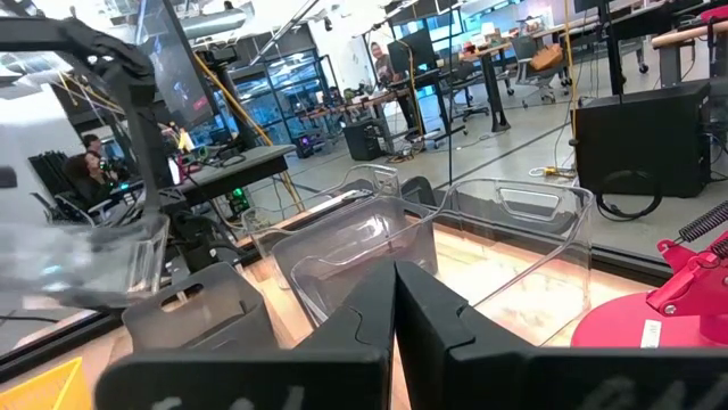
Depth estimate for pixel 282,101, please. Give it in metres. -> 4.925 metres
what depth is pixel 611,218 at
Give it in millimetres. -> 2052 millimetres
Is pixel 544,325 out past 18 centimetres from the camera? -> Yes
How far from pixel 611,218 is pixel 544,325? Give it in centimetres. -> 209.8 centimetres
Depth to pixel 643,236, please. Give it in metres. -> 1.826 metres
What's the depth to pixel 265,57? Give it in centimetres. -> 481.6 centimetres
